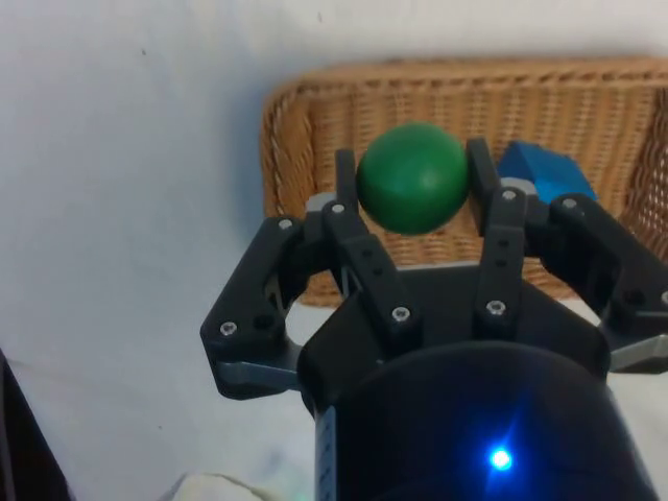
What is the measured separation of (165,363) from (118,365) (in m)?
0.043

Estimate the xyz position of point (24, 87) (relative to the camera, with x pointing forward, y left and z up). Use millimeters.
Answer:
(413, 201, 113)

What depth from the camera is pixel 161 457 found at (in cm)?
69.7

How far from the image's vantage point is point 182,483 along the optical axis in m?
0.722

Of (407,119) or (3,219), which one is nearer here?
(407,119)

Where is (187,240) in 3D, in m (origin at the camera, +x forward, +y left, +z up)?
(0.501, 0.118, 0.017)

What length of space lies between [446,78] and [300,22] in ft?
0.338

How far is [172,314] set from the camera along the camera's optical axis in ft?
1.818

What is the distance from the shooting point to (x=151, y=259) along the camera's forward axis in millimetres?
512

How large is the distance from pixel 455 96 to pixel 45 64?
263mm

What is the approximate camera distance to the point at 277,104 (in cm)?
35.5

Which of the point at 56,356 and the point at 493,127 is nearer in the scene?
the point at 493,127

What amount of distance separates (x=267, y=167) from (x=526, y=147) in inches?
7.13

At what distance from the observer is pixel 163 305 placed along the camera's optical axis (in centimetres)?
54.6

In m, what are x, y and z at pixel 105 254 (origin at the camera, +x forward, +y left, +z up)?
(0.506, 0.183, 0.006)

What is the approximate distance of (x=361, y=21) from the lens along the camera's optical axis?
1.296 feet

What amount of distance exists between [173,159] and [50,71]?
9.3 centimetres

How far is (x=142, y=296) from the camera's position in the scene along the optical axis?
1.766ft

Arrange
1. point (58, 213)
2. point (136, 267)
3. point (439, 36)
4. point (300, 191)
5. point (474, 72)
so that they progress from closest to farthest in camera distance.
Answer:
1. point (474, 72)
2. point (439, 36)
3. point (300, 191)
4. point (58, 213)
5. point (136, 267)

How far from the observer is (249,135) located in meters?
0.443

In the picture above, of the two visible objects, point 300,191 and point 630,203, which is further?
point 630,203

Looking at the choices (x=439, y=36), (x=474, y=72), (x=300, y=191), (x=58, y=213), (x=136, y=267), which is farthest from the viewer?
(x=136, y=267)

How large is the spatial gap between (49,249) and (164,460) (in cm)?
30.6
